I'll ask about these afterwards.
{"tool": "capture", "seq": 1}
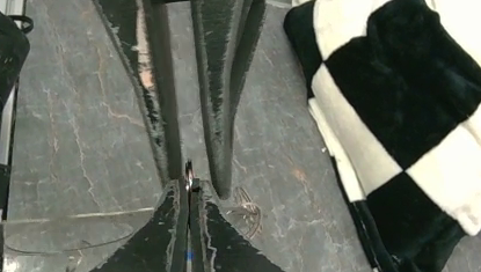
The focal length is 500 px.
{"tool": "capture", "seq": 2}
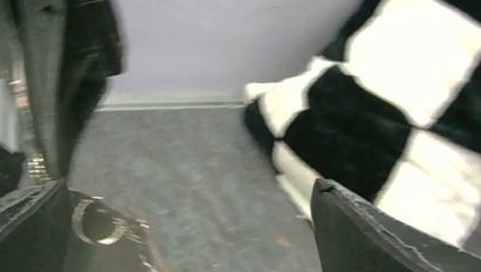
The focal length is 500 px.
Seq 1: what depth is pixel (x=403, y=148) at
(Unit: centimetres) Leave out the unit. 56.7
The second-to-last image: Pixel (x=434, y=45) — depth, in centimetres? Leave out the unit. 54.2
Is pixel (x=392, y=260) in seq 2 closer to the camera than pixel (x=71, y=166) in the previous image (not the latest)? Yes
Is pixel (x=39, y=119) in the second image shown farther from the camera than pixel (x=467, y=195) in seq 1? No
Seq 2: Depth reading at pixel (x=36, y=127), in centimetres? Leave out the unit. 22.0
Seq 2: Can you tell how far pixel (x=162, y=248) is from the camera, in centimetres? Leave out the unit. 62.0
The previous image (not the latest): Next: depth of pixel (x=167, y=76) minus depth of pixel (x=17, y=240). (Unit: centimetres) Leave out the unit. -30.1
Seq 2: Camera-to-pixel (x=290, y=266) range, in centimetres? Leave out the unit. 65.2
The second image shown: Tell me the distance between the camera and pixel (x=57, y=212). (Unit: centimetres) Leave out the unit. 13.2
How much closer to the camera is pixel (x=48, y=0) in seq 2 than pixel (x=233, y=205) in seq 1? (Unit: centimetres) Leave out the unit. 35.3
